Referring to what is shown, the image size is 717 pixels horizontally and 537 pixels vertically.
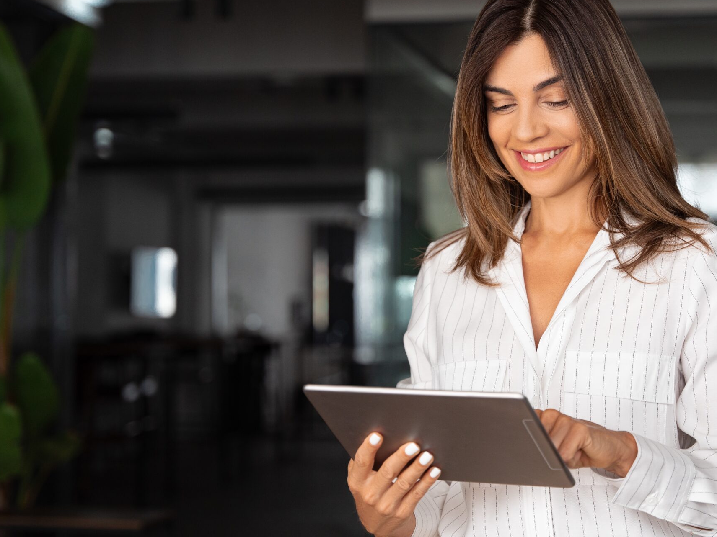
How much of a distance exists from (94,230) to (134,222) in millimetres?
807

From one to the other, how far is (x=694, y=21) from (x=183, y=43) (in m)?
3.23

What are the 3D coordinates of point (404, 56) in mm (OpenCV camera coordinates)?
(216, -1000, 4719)

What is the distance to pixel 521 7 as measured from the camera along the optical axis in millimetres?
1192

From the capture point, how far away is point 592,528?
1.11 meters

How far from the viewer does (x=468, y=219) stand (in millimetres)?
1354

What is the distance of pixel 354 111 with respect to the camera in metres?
8.13

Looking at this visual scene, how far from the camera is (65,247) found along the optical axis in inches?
178

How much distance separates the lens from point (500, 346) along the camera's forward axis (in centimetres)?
123

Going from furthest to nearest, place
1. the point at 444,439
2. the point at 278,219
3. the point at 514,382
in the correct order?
1. the point at 278,219
2. the point at 514,382
3. the point at 444,439

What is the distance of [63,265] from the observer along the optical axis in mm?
4487

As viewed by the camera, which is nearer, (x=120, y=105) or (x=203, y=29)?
(x=203, y=29)

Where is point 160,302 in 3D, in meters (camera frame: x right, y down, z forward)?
(-2.22, 0.38, 11.33)

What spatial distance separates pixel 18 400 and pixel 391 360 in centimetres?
178

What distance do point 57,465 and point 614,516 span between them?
373 cm

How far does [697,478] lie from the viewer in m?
1.03

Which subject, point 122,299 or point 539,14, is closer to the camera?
point 539,14

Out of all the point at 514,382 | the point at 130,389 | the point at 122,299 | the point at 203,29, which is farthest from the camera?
the point at 122,299

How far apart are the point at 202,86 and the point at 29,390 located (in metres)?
3.68

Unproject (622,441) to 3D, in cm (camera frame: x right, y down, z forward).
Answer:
(27, 18, 100)

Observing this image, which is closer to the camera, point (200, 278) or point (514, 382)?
point (514, 382)

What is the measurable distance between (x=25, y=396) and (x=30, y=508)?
390mm

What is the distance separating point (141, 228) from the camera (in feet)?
37.1
